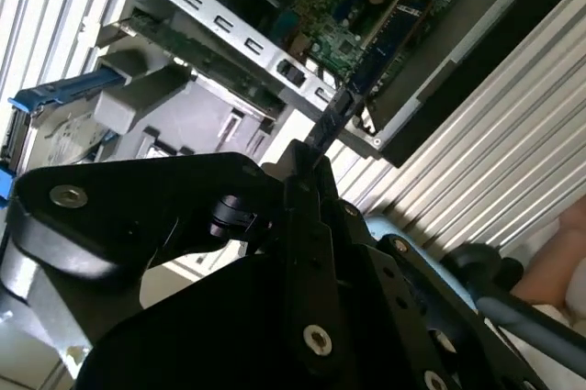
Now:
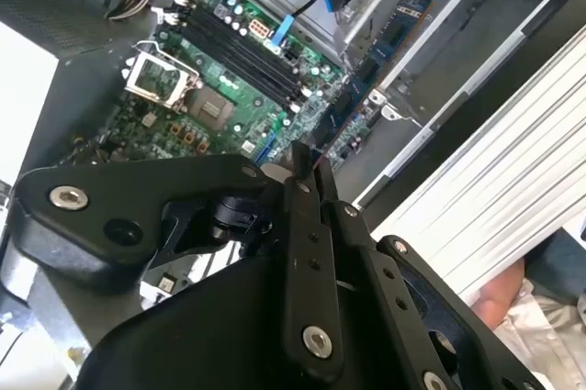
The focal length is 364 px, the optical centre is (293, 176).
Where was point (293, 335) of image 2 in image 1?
on the gripper
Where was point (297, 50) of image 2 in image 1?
out of view
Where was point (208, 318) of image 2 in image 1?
on the gripper
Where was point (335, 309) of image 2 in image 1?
on the gripper
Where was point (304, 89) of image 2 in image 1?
out of view
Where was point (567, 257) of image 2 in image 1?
out of view
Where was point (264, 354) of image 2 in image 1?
on the gripper
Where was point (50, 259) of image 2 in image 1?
on the gripper
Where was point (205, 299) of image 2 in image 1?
on the gripper
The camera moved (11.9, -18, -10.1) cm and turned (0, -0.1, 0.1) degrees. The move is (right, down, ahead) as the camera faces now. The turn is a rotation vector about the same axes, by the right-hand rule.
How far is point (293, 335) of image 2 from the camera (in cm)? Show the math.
Same point in image 1: it moves with the camera, so can't triangulate
Estimated depth: about 6.1 cm
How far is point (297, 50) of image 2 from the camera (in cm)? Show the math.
Same point in image 1: out of view, so can't triangulate
Estimated depth: about 37.1 cm
